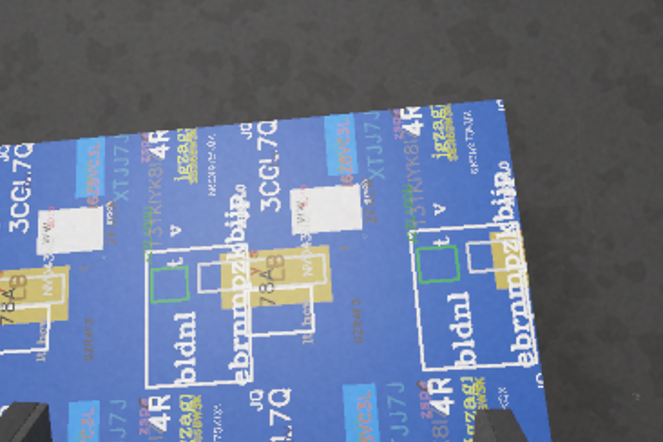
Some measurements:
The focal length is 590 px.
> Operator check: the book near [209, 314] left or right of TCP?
In this image, the book near [209, 314] sits on the gripper's left.
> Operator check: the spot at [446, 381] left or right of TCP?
In this image, the spot at [446, 381] sits on the gripper's right.
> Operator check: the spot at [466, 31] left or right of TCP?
In this image, the spot at [466, 31] sits on the gripper's right.
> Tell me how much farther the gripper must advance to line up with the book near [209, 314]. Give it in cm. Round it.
The book near [209, 314] lies ahead of the gripper tips, along the gripper axis, by 4 centimetres.
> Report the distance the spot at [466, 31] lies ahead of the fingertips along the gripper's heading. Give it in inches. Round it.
The approach-axis offset between the TCP and the spot at [466, 31] is 4 inches.
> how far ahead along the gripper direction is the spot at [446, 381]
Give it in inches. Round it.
The approach depth from the fingertips to the spot at [446, 381] is about 1 inch.
